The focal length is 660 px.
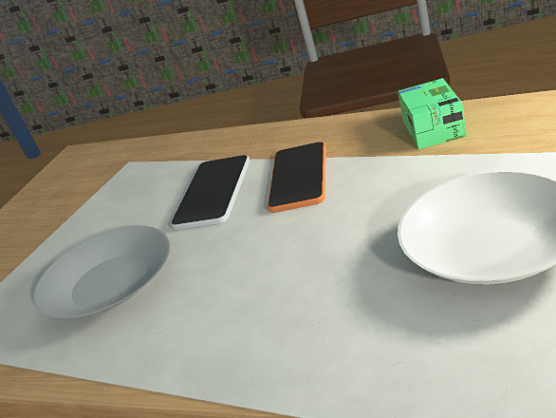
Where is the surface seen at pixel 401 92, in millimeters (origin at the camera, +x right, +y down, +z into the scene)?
(158, -148, 840)

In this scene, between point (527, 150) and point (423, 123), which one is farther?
point (423, 123)

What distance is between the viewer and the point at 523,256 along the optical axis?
583 millimetres

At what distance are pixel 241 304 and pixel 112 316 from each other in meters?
0.145

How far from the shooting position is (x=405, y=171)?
30.15 inches

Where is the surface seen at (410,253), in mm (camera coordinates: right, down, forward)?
(120, 40, 592)

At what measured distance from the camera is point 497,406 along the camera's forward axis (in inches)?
18.29

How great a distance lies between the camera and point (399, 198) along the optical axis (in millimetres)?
723

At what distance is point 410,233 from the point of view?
0.626 metres

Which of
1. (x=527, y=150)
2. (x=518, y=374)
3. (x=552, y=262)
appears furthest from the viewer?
(x=527, y=150)

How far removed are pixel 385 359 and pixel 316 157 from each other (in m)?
0.362

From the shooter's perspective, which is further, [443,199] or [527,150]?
[527,150]

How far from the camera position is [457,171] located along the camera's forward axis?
28.93 inches

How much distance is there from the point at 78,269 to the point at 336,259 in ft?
1.023

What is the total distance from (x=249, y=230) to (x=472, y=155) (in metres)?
0.272

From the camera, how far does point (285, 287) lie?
2.130 feet

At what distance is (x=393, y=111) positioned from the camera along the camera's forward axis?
907mm

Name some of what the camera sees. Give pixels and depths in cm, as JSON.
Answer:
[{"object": "bowl", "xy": [493, 226], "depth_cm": 62.9}, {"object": "phone", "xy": [211, 193], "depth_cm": 83.7}, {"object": "plate", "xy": [101, 272], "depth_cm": 76.1}]
